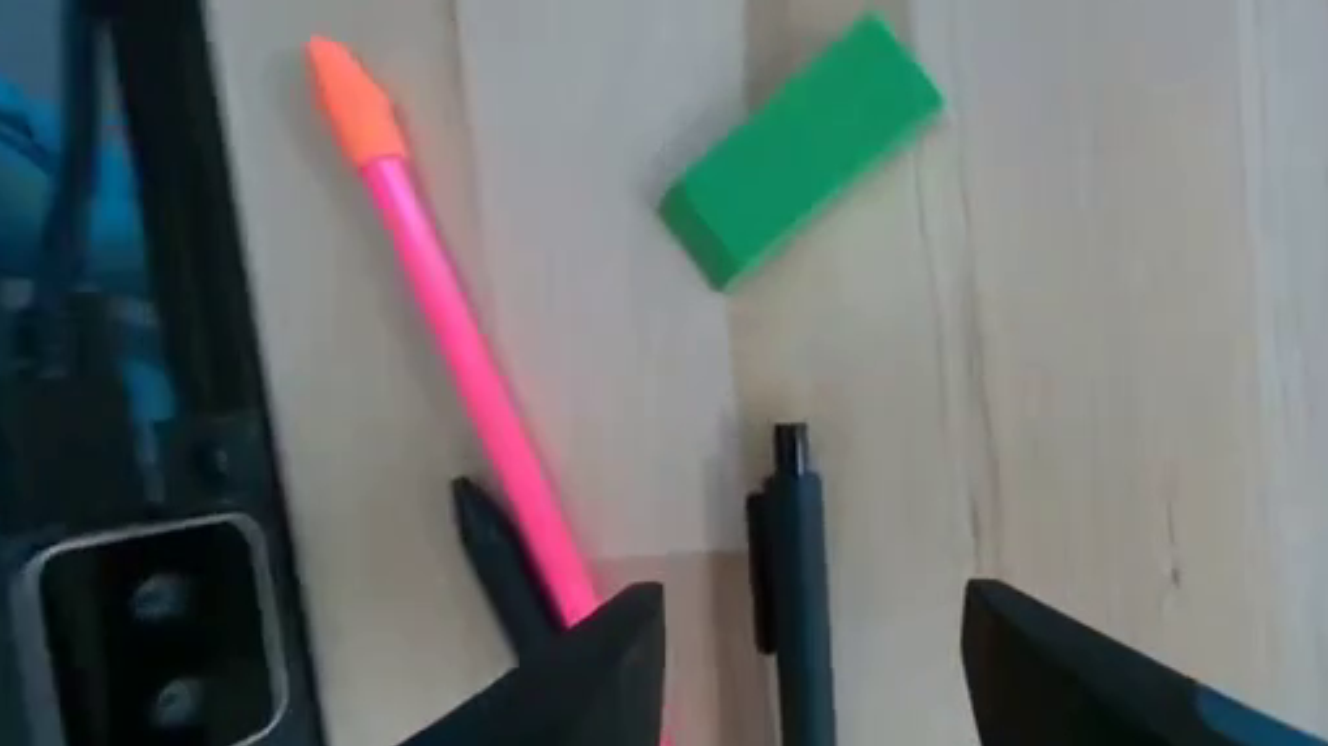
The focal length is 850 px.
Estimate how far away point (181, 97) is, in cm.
16.4
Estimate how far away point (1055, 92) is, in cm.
14.0
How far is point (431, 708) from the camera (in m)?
0.17
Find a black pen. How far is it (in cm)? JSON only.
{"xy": [784, 509], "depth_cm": 14.7}
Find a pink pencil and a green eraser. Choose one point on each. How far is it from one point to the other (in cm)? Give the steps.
Pink pencil: at (353, 100), depth ~ 15.4 cm
Green eraser: at (851, 105), depth ~ 13.9 cm
Gap across the image ~ 9.0 cm
Depth gap = 15.4 - 13.9 = 1.5 cm
Distance = sqrt(gap across the image**2 + depth gap**2) = sqrt(9.0**2 + 1.5**2) = 9.1 cm
